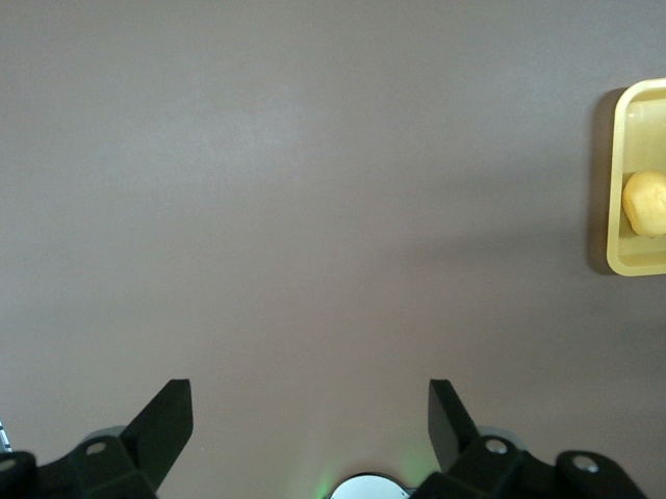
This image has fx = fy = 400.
how far is it point 167,50 to the tray at 624,187

67.7 cm

The potato at 645,203 — depth?

53.1 cm

please estimate depth for point 457,183

58.1 cm

